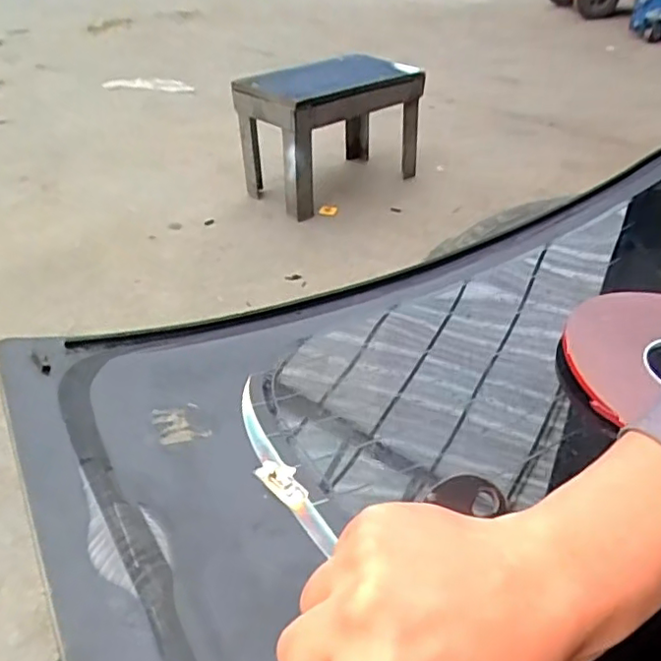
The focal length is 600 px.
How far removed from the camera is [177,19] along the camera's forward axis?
2.453 metres

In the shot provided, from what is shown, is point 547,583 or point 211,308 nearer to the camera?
point 547,583

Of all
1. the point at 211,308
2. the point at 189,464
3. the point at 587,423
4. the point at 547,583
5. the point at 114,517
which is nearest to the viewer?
the point at 547,583

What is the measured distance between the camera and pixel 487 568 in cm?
22.0

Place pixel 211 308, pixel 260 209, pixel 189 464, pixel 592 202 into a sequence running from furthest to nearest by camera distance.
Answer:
pixel 260 209
pixel 211 308
pixel 592 202
pixel 189 464

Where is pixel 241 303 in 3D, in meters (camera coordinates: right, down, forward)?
(-0.132, -0.040, 0.899)

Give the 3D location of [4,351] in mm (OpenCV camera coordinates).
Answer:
(-201, 13, 373)

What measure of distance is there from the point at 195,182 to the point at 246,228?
181 mm

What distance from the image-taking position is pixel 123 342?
0.409 m

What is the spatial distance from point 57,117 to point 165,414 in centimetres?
142.1

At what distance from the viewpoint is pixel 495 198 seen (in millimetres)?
1214

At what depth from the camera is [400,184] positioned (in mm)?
1210

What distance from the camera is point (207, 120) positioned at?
147.1 cm

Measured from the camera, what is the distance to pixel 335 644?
202 mm

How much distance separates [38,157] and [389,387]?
124.2 cm

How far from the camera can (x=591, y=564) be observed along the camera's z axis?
0.714 ft

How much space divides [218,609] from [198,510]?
56mm

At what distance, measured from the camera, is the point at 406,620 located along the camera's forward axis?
0.648 ft

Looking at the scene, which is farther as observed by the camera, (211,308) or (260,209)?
(260,209)

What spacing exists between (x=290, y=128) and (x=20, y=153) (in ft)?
2.481

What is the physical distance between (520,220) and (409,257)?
0.395 m

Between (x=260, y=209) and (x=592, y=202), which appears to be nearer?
(x=592, y=202)

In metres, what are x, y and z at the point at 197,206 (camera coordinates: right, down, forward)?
(-0.243, -0.227, 1.100)
